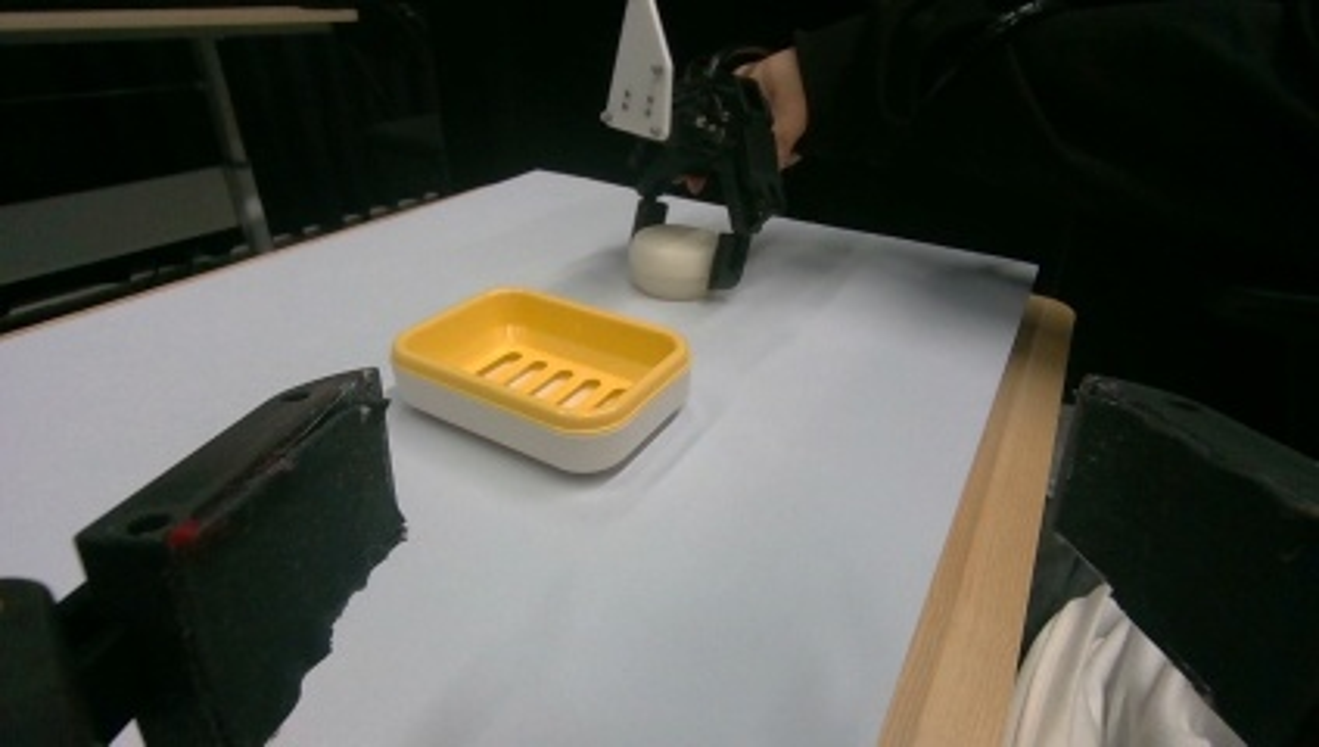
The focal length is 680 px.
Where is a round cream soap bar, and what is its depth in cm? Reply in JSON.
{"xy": [670, 253], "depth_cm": 44.7}
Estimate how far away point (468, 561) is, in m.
0.25
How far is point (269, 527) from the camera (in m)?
0.07
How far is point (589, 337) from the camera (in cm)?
36.2
